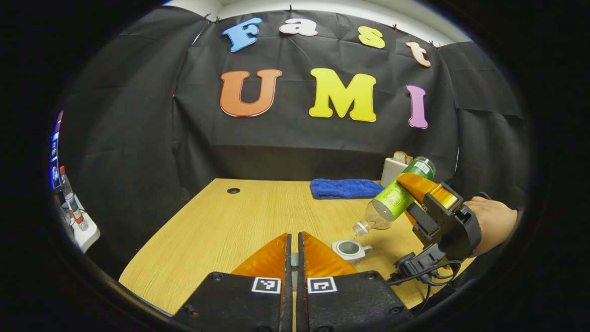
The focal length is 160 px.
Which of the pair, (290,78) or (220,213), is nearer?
(220,213)

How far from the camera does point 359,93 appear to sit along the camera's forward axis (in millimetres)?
686

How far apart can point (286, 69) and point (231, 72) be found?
288 mm

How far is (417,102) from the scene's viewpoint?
65.2cm

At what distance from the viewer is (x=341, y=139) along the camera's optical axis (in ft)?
2.374

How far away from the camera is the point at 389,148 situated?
28.95 inches

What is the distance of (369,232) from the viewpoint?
1.222 ft

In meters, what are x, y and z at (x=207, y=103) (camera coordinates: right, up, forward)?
(-0.435, 0.356, 0.663)

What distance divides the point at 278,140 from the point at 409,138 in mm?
714

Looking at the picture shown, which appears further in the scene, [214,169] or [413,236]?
[214,169]

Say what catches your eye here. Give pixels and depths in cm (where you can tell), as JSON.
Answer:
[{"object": "folded blue cloth", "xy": [345, 188], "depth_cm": 63.3}, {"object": "white box", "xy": [393, 170], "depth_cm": 62.2}, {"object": "wooden table", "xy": [234, 226], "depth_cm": 38.1}, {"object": "green-labelled water bottle", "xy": [396, 198]}, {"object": "shelf", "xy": [90, 231]}, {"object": "open white teapot", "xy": [349, 249], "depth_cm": 24.5}]

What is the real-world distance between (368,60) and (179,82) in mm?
1052

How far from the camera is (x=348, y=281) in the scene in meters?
0.061

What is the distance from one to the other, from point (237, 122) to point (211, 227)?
53.7cm

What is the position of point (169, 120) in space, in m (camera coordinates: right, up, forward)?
(-0.645, 0.269, 0.610)

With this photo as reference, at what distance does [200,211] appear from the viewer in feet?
1.394

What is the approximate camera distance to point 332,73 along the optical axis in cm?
66.7

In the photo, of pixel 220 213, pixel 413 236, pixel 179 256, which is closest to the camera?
pixel 179 256
